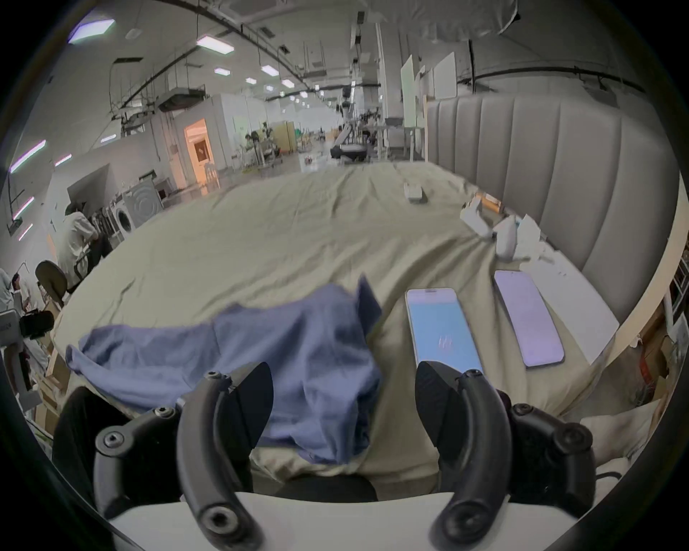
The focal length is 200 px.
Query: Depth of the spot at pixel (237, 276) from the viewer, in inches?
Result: 13.1
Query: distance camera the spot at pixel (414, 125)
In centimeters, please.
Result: 277.7
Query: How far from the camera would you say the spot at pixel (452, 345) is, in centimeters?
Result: 19.3
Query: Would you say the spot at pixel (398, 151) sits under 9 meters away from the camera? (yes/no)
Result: yes
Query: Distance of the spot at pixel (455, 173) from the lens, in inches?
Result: 27.4
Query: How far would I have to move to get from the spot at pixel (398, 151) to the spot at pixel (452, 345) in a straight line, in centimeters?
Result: 558.7
